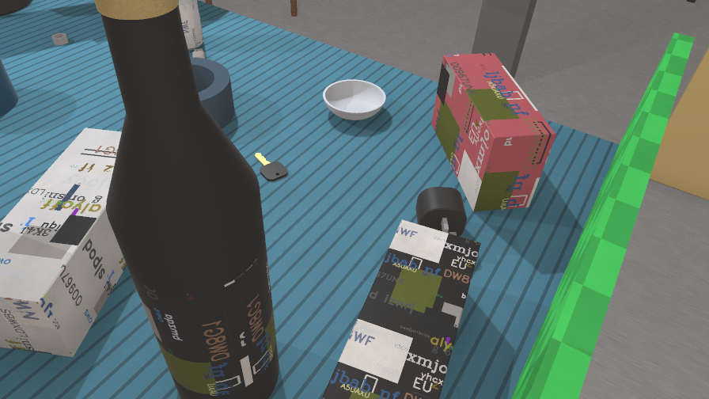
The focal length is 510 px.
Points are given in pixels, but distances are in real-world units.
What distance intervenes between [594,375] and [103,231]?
3.365 ft

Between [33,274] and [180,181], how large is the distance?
0.212 meters

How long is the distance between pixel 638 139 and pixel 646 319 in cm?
96.5

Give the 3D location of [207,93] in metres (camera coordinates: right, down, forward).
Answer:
(-0.171, -0.123, 0.588)

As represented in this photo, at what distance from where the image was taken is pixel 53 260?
37.0cm

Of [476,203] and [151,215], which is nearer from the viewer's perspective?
[151,215]

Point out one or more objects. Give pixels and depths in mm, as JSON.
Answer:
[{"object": "key", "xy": [271, 169], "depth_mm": 564}, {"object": "charger", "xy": [441, 210], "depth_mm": 469}, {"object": "bowl", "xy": [354, 99], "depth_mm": 675}, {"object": "box", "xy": [490, 132], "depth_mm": 474}]

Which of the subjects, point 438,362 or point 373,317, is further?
point 373,317

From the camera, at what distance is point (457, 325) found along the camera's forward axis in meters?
0.353

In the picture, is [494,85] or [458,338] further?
[494,85]

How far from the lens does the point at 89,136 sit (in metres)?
0.481

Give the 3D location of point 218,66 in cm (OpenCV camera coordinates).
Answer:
(-17.2, -16.8, 63.7)

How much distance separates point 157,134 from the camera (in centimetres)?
21.7

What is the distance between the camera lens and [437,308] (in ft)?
1.191

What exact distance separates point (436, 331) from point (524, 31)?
1703 millimetres

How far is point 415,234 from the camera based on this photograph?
1.363 ft

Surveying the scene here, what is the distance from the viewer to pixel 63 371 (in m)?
0.383

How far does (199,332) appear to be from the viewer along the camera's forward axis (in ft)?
0.928
